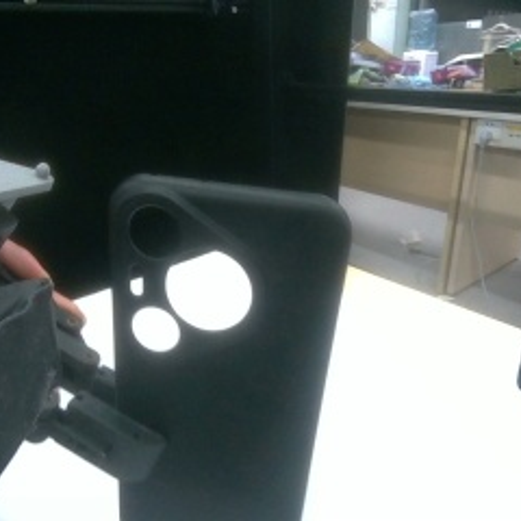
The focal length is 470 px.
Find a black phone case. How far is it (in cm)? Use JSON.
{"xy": [224, 394], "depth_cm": 16.5}
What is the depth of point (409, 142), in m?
1.743
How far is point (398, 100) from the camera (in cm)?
120.2
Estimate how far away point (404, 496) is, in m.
0.287
